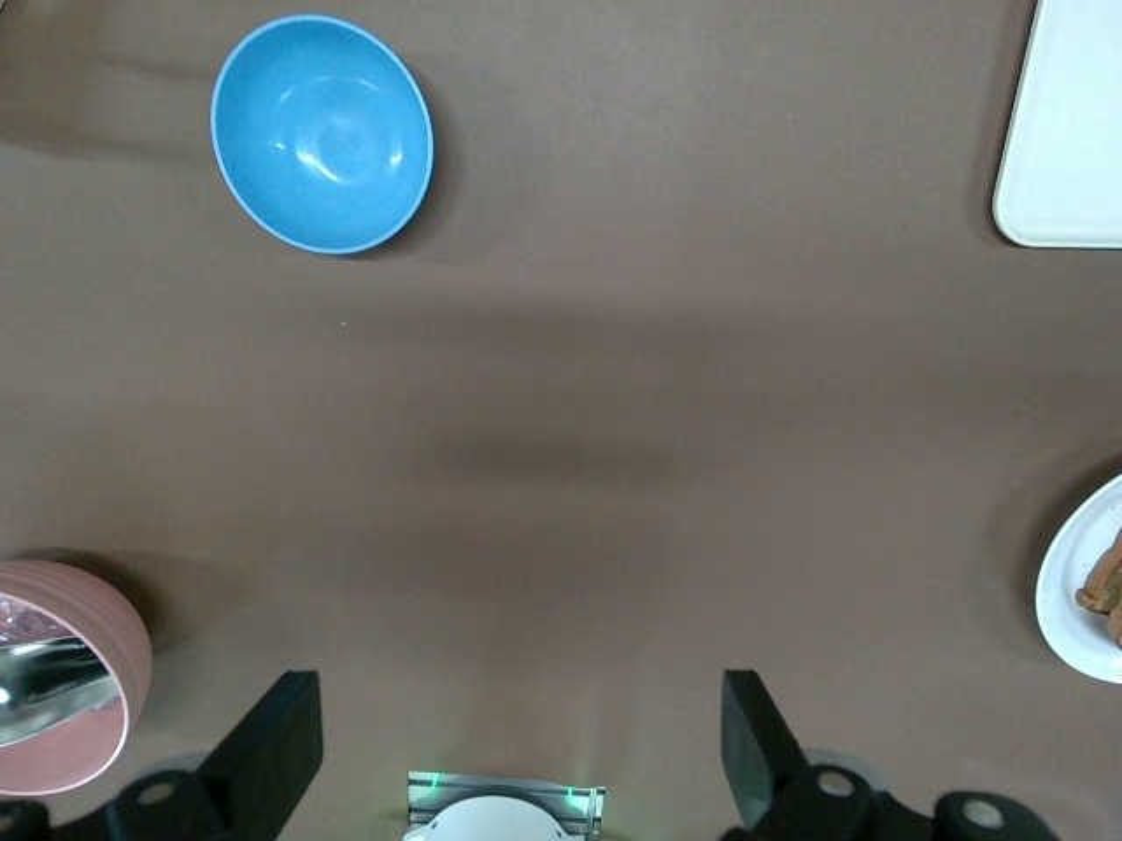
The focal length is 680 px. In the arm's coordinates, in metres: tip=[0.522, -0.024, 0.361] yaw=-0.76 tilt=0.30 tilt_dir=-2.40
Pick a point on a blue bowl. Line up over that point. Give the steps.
Blue bowl: at (321, 127)
Where the gripper would land: (560, 326)
Offset right in the picture ~ -0.152 m
Offset up in the picture ~ 0.140 m
Picture right, in the arm's axes = (cos(yaw), sin(yaw)) = (cos(-0.76), sin(-0.76)) = (0.725, -0.689)
Picture up, in the arm's axes = (-sin(yaw), cos(yaw)) = (0.689, 0.725)
Move = offset right * picture right + offset up * picture up = -0.152 * (0.725, -0.689) + 0.140 * (0.689, 0.725) = (-0.014, 0.206) m
Target = tip + move = (0.522, -0.024) + (-0.014, 0.206) = (0.508, 0.182) m
Length of the move = sqrt((-0.014)**2 + 0.206**2) = 0.206 m
Already lined up (within 0.02 m)? 0.206 >= 0.02, so no
